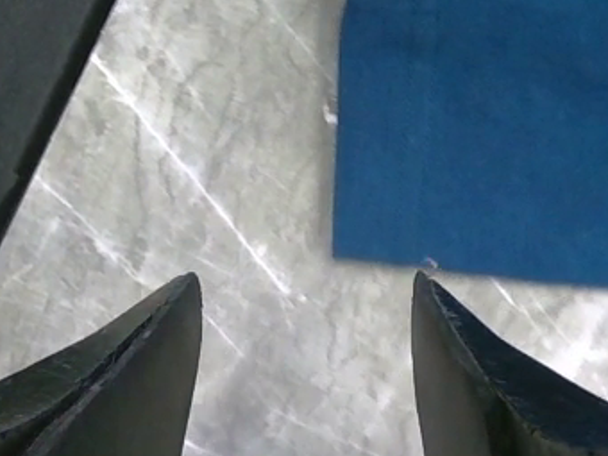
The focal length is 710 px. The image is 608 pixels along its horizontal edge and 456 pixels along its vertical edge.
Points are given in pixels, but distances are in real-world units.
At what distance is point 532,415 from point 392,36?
14.6 centimetres

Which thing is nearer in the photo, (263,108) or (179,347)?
(179,347)

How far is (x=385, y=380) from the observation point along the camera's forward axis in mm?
220

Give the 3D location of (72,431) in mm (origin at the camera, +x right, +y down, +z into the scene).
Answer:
(-26, 23, 79)

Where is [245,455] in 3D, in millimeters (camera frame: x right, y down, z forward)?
(-19, 73, 228)

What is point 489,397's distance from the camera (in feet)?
0.27

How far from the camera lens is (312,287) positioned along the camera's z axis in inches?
8.56

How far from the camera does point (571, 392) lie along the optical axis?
87 millimetres

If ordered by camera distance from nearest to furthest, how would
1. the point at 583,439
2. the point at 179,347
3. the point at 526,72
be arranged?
the point at 583,439 < the point at 179,347 < the point at 526,72

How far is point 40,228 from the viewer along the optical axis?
0.22m

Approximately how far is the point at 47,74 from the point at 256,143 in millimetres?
66

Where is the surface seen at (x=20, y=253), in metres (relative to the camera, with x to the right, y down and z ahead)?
(-0.089, 0.008, 0.223)

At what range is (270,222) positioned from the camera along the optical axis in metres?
0.21

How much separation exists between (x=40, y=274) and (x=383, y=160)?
11.3 centimetres

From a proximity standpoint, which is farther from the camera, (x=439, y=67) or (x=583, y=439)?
(x=439, y=67)

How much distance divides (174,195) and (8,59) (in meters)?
0.06

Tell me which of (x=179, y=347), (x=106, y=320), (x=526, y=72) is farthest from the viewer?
(x=106, y=320)

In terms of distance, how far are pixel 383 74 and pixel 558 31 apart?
0.169 feet

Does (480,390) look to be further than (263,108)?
No

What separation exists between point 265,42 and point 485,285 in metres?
0.10

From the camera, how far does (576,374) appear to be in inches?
8.46

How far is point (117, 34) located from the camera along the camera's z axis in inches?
8.26

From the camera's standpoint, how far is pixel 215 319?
0.727 feet
